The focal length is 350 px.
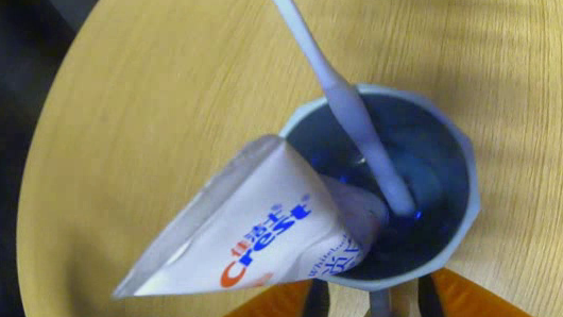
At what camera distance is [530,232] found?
0.178 meters

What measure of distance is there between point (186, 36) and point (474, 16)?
0.274m

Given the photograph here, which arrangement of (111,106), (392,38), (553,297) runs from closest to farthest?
1. (553,297)
2. (392,38)
3. (111,106)

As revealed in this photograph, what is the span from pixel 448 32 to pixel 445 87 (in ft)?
0.179

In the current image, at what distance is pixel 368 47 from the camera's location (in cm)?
24.7

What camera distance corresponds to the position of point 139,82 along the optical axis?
0.334 metres

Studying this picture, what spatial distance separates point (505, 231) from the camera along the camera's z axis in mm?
187

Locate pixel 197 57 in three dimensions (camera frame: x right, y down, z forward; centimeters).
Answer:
(-8.5, -10.5, 30.9)

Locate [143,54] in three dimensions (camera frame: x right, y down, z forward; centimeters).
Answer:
(-16.0, -12.2, 34.3)

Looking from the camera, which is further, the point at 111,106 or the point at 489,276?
the point at 111,106

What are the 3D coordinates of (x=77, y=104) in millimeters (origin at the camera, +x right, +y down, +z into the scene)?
(-270, -66, 377)

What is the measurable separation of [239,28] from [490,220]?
0.918 ft

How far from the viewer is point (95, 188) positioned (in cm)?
33.1

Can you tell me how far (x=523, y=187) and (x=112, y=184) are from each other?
1.188 ft

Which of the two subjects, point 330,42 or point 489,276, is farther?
point 330,42

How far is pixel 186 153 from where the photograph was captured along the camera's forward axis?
28.7 centimetres

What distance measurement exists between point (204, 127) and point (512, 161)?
9.52 inches

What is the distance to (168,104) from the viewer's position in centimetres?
30.9

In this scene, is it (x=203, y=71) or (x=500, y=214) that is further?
(x=203, y=71)

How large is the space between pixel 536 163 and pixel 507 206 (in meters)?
0.041

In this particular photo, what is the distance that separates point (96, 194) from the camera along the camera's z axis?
1.078 feet

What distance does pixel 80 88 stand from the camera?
15.06 inches

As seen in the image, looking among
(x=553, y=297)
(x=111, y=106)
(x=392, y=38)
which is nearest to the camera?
(x=553, y=297)
